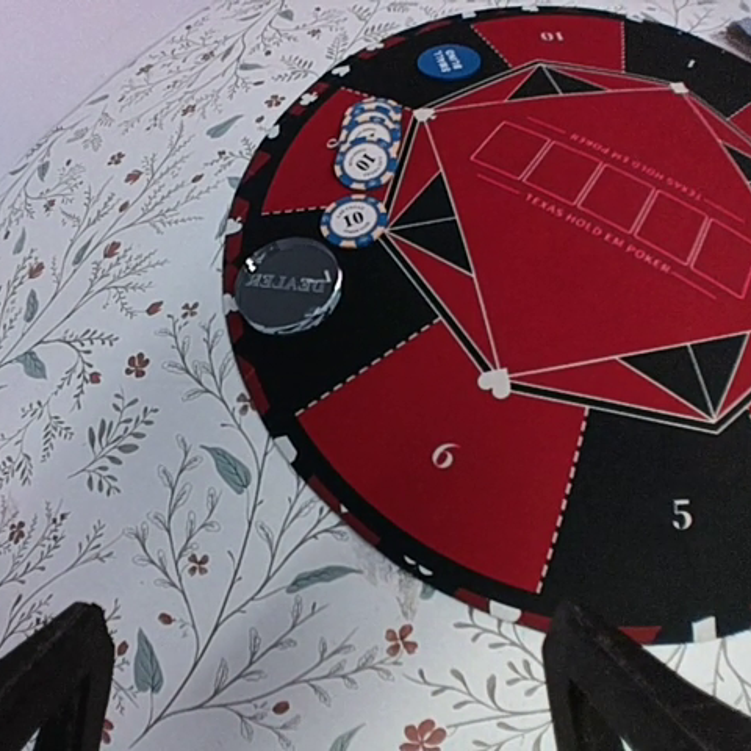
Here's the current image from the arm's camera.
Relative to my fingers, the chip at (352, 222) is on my right.
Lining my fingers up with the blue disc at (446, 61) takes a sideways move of 3.6 inches to the right.
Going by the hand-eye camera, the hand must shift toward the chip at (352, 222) up.
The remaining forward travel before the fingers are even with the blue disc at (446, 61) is 14.2 inches.
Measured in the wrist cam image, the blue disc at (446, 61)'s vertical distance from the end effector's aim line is 5.8 inches up.
